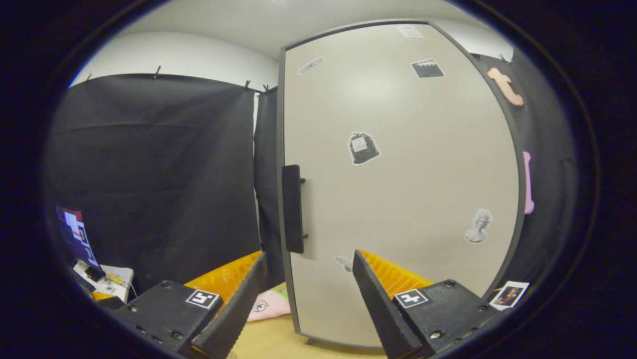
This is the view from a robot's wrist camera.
Straight-line distance, the surface at (167, 168) to the handle at pixel (293, 208), in inches?
Answer: 37.4 inches
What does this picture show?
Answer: A fisheye view from a gripper with orange and black fingers facing a large pale panel with a dark frame, a black handle and several grey stickers.
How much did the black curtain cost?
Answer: The photo can't show what the curtain cost.
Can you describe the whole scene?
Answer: A two-fingered gripper with black and orange parts reaches toward a light-coloured, dark-framed panel decorated with grey stickers. Black curtains hang around it beneath pale walls, and a screen stands on the far left. The fisheye lens leaves the edges of the view dark and rounded.
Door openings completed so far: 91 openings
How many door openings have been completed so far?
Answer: So far, 91 openings have been completed.
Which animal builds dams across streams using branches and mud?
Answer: The beaver
